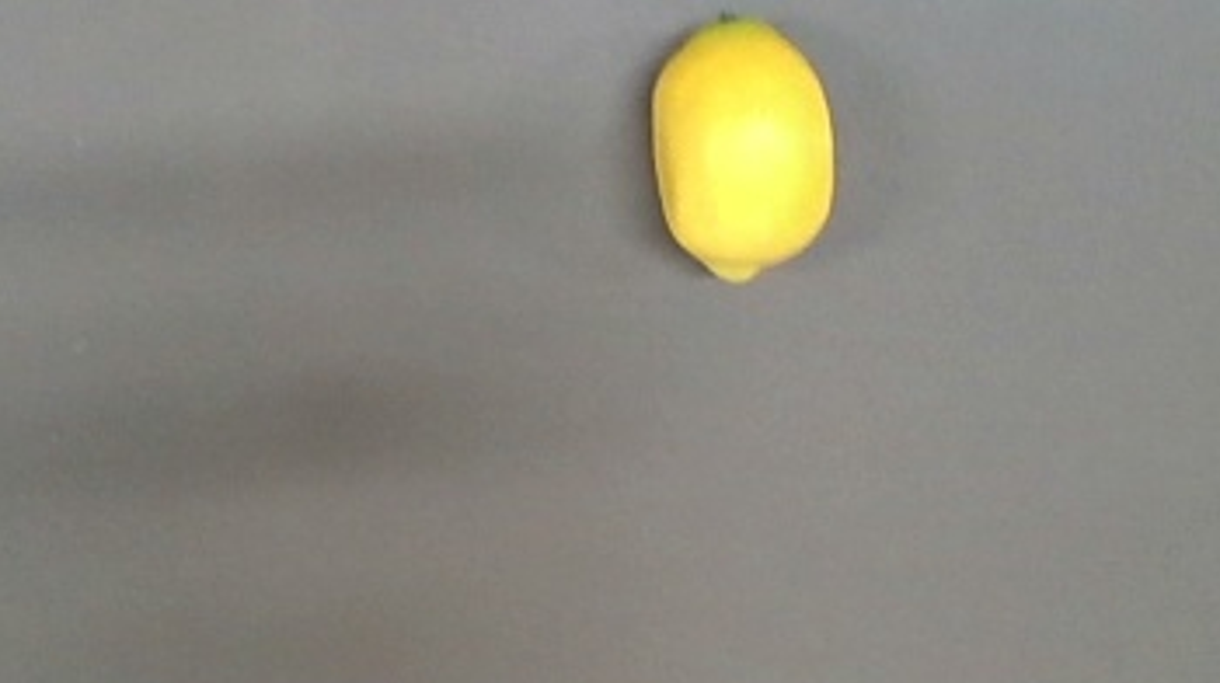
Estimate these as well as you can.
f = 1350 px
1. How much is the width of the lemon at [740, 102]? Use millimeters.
59 mm.
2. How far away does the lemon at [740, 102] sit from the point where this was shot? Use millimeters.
442 mm.
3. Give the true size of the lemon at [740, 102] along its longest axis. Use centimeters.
8.9 cm.
